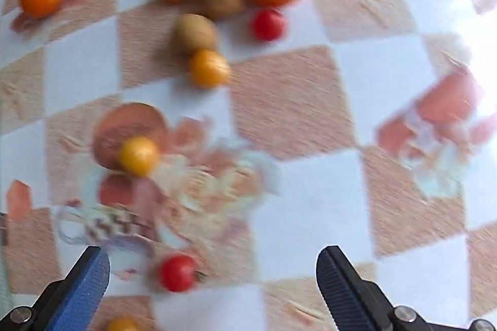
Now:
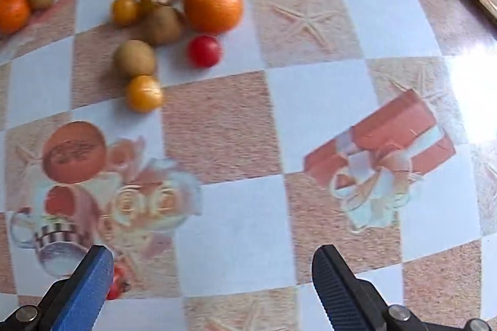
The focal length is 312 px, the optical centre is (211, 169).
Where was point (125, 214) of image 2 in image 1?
[194, 199]
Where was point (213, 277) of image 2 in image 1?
[292, 258]
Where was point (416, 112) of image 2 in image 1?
[468, 85]
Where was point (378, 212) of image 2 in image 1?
[444, 182]
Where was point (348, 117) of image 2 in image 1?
[410, 90]
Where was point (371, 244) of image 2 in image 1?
[440, 214]
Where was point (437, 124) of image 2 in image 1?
[487, 96]
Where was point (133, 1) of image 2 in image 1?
out of view
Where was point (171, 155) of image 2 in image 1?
[241, 133]
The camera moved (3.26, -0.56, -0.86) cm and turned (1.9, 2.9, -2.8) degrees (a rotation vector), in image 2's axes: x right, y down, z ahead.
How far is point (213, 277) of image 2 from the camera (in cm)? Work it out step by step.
In image 1: (292, 258)
Lens distortion: too large to triangulate
Depth ~ 17.0 cm
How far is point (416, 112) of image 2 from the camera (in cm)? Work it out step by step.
In image 1: (468, 85)
Lens distortion: too large to triangulate
Depth ~ 16.3 cm
